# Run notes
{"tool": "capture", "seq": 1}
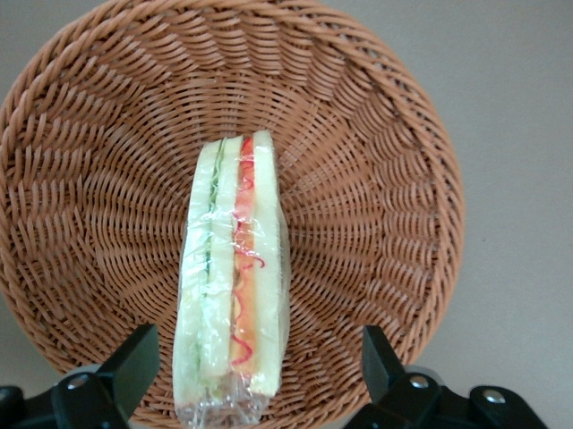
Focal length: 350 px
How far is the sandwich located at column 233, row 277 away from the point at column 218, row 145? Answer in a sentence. A straight line from the sandwich located at column 233, row 277 to the point at column 218, row 145 would be 9.0 centimeters long.
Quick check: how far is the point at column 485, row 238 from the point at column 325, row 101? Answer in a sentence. In the real scene, the point at column 485, row 238 and the point at column 325, row 101 are separated by 16.5 centimeters, point to point.
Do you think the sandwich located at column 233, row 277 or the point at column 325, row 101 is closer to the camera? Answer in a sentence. Weighing the sandwich located at column 233, row 277 against the point at column 325, row 101 for camera distance, the nearer is the sandwich located at column 233, row 277.
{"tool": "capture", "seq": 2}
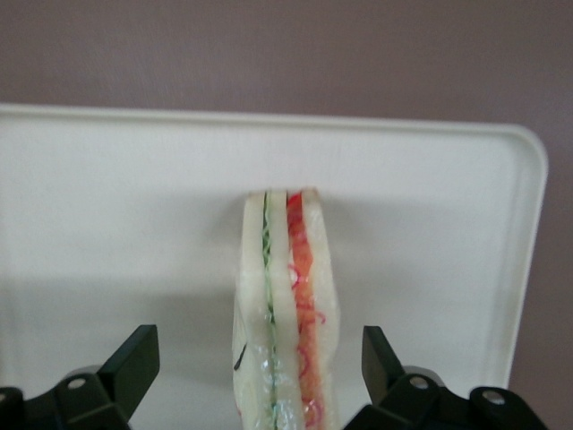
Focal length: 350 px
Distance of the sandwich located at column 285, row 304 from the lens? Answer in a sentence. Along the camera's viewing axis, the sandwich located at column 285, row 304 is 16.5 centimeters out.
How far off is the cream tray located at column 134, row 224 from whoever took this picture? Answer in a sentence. Measured from the camera, the cream tray located at column 134, row 224 is 22.5 centimeters away.
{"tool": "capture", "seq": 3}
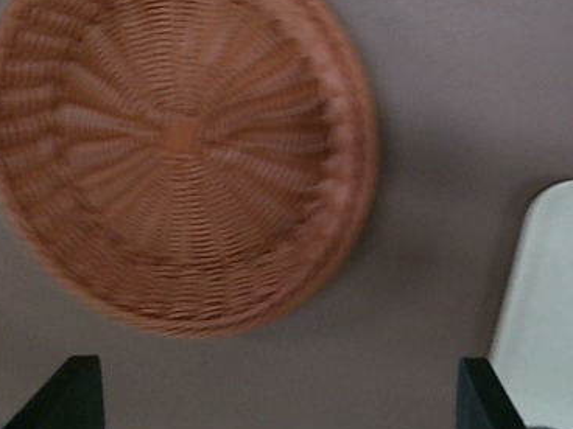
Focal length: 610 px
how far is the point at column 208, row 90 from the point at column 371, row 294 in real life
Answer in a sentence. The 3D distance between the point at column 371, row 294 and the point at column 208, row 90 comes to 20.2 centimeters.
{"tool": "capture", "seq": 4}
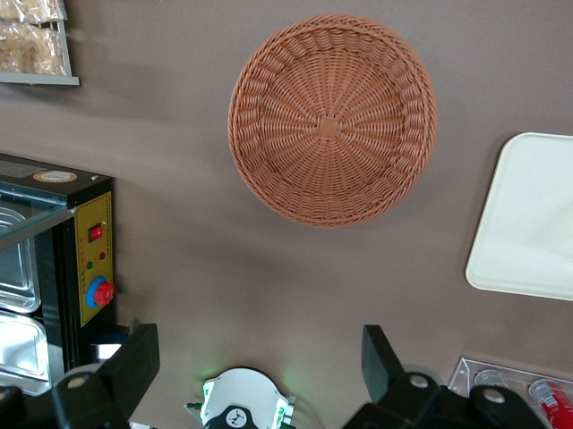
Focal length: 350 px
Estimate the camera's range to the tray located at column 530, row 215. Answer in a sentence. In this image, the depth of the tray located at column 530, row 215 is roughly 55.0 centimeters.
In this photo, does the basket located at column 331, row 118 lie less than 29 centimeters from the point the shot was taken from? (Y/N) N.
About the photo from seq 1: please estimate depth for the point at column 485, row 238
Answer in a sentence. The point at column 485, row 238 has a depth from the camera of 27.2 centimeters.
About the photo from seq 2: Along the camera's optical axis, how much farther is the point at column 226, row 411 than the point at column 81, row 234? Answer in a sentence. The camera's distance to the point at column 226, row 411 is greater than its distance to the point at column 81, row 234 by 3.9 centimeters.
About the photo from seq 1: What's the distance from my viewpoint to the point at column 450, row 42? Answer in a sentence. Along the camera's viewing axis, the point at column 450, row 42 is 23.9 centimeters out.
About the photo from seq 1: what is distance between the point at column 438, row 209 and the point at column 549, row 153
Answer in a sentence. In the real scene, the point at column 438, row 209 and the point at column 549, row 153 are separated by 12.4 centimeters, point to point.
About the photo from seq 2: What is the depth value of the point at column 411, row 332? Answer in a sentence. From the look of it, the point at column 411, row 332 is 26.1 centimeters from the camera.
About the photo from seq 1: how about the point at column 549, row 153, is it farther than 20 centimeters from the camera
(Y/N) Y.
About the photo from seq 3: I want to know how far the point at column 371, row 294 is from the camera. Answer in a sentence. The picture puts the point at column 371, row 294 at a depth of 47.8 centimeters.
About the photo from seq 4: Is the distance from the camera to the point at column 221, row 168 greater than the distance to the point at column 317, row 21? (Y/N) Y.
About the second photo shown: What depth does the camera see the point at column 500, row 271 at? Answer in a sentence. Measured from the camera, the point at column 500, row 271 is 25.8 centimeters away.
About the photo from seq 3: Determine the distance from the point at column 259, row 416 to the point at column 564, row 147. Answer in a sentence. The point at column 564, row 147 lies at a distance from the point at column 259, row 416 of about 33.4 centimeters.
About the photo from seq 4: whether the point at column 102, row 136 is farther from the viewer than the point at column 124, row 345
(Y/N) Y.
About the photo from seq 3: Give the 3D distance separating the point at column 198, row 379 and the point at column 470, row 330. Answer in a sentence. The point at column 470, row 330 lies at a distance from the point at column 198, row 379 of about 23.5 centimeters.
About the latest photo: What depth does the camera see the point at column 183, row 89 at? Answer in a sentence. The range from the camera to the point at column 183, row 89 is 55.3 centimeters.
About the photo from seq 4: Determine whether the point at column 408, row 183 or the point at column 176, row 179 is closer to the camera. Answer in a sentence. Measured from the camera, the closer of the point at column 408, row 183 and the point at column 176, row 179 is the point at column 408, row 183.
